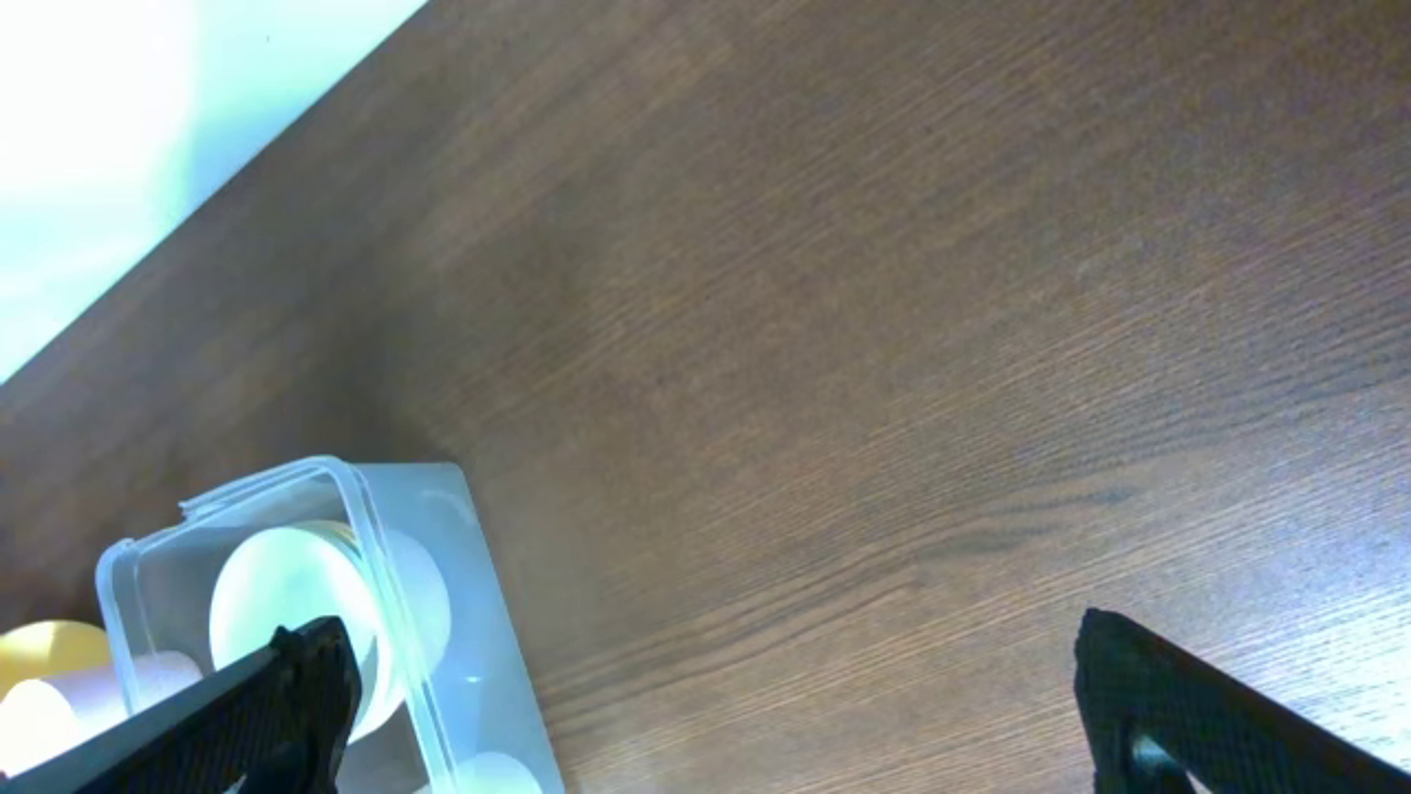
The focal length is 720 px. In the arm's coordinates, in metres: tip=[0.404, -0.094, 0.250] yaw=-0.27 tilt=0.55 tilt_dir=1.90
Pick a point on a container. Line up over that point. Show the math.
Container: pixel (464, 737)
Going straight down, the gripper lands at: (879, 480)
Error right in the image ≈ -0.182 m
Error up in the image ≈ -0.122 m
Image right, in the arm's axes = (cos(yaw), sin(yaw)) = (cos(-0.27), sin(-0.27)) = (0.964, -0.267)
Image up, in the arm's axes = (-sin(yaw), cos(yaw)) = (0.267, 0.964)
Move = error right · image right + error up · image up = -0.182 · (0.964, -0.267) + (-0.122) · (0.267, 0.964) = (-0.208, -0.069) m
Goal = tip + move = (0.404, -0.094) + (-0.208, -0.069) = (0.196, -0.163) m
Distance to move = √((-0.208)² + (-0.069)²) = 0.219 m
Lined up already (within 0.02 m)? 0.219 ≥ 0.02, so no
